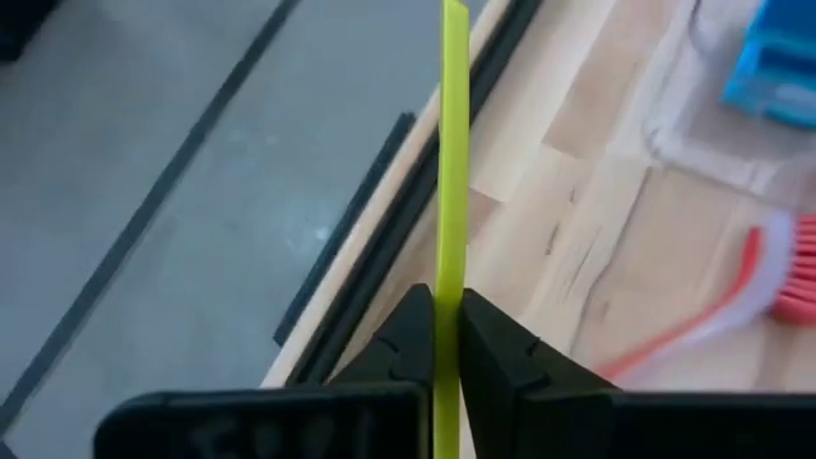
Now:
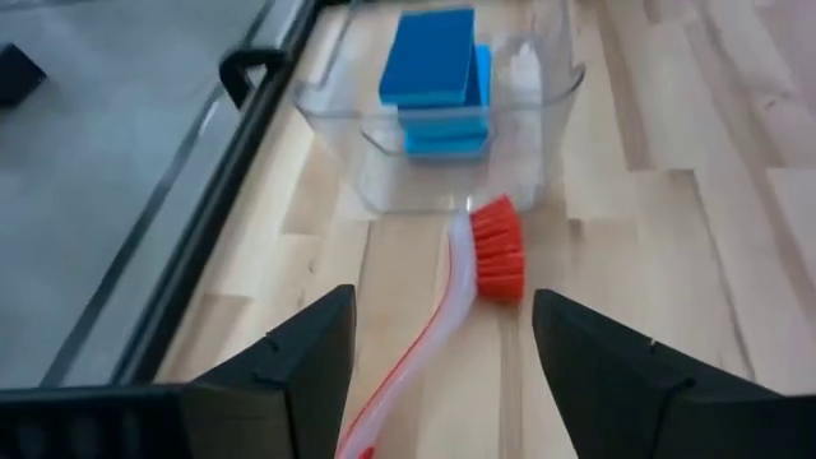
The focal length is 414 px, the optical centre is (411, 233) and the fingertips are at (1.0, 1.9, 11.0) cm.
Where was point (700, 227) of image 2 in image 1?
out of view
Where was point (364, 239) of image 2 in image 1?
[637, 186]
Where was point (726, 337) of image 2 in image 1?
out of view
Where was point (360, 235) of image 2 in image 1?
[633, 180]
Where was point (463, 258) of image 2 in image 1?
[773, 267]
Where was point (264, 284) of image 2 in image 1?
[518, 195]
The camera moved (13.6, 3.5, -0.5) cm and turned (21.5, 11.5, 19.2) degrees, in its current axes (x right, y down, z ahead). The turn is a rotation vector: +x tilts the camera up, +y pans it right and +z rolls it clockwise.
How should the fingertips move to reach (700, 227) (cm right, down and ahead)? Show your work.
Same point in image 1: out of view, so can't triangulate
Estimated depth ≈ 27.6 cm
Right of the camera ≈ 19.5 cm
Down from the camera ≈ -0.4 cm
Offset = (right, down, depth) - fingertips = (19.5, -0.4, 27.6) - (1.0, 1.9, 11.0) = (18.5, -2.3, 16.6) cm
Between the fingers? no
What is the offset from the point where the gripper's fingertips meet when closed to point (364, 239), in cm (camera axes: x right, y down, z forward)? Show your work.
Same point in image 1: (637, 186)
Lens distortion: small
With the camera's turn undone = (637, 186) rotated by (-21.5, -11.5, -19.2) degrees = (539, 285)
Parallax in x = 539 - 364 = 175 px
Pixels from centre = 539 - 411 = 128 px
Depth = (focal length · move right - pixels from centre · move ahead) / parallax = (414 · 13.6 - 128 · (-0.5)) / 175 = (5630.4 - (-64)) / 175 = 5694.4 / 175 = 32.5 cm
Right of the camera = (x - centre x) · depth / focal length = (364 - 411) · 32.5 / 414 = -3.7 cm
Down from the camera = (y - centre y) · depth / focal length = (239 - 233) · 32.5 / 414 = 0.5 cm
Offset = (right, down, depth) - fingertips = (-3.7, 0.5, 32.5) - (1.0, 1.9, 11.0) = (-4.7, -1.4, 21.5) cm
Between the fingers? no
